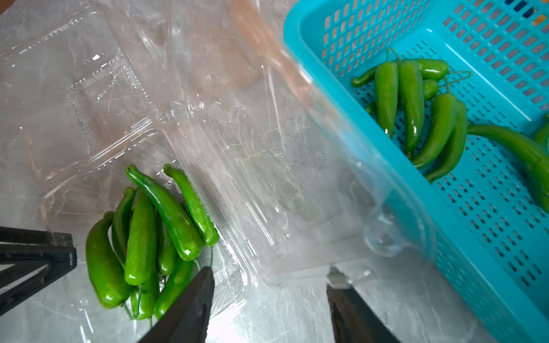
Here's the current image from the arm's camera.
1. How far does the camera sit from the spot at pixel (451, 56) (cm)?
24.6
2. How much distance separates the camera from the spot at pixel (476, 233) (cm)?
19.7
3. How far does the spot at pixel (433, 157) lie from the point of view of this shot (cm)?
19.0
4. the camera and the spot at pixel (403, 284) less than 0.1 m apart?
nope
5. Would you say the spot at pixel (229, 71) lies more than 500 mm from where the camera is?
nope
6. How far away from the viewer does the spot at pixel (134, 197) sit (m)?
0.215
